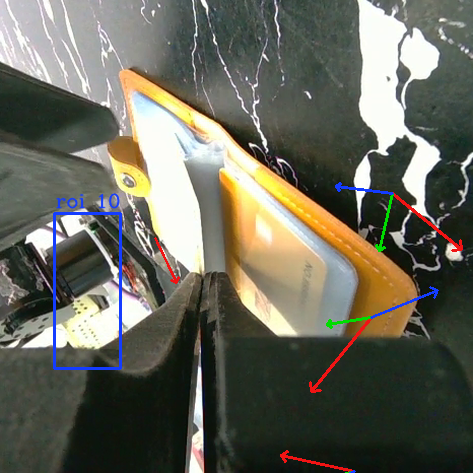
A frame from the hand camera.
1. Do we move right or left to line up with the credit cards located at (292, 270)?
right
